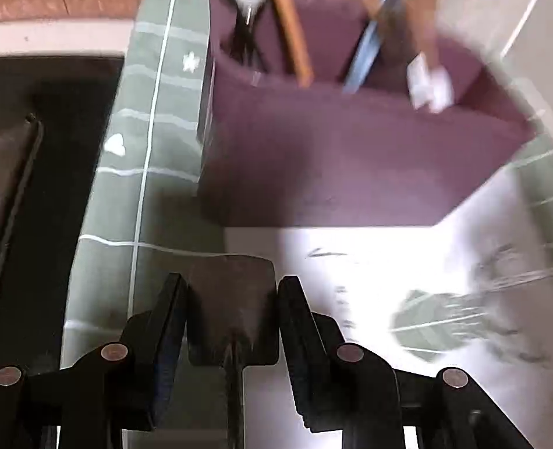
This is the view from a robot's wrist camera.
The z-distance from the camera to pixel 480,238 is 250 mm.
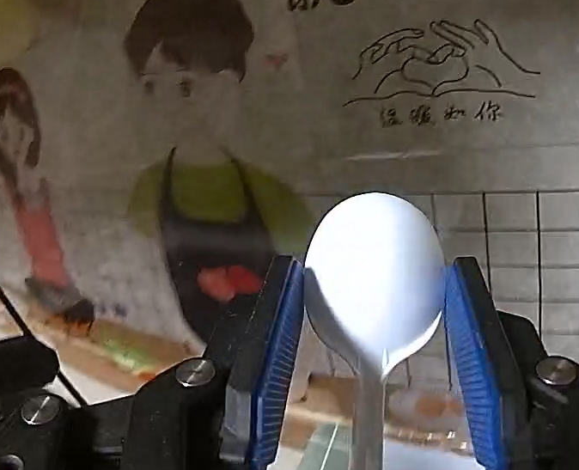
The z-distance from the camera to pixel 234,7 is 425 mm.
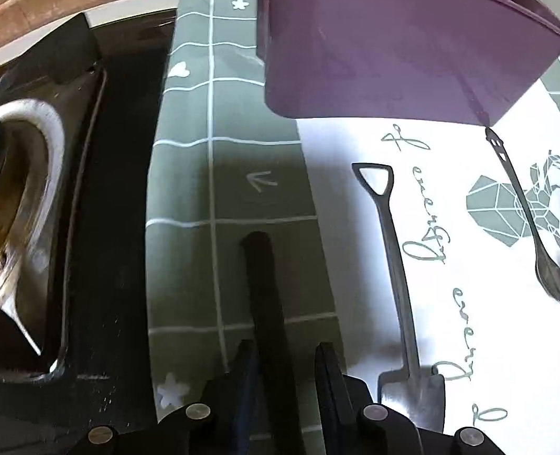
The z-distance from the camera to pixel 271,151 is 167 mm.
